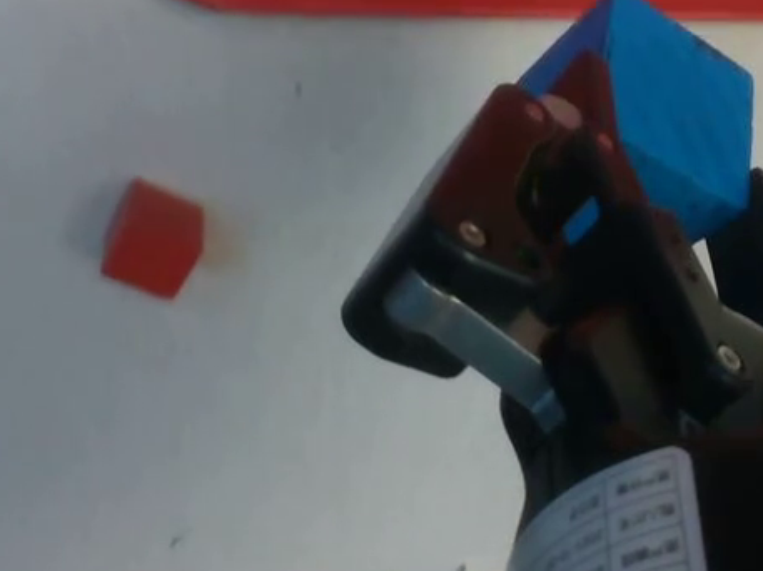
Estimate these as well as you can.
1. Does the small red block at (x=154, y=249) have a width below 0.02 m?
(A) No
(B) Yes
(A) No
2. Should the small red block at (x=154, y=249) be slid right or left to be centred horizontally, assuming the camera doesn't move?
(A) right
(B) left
(A) right
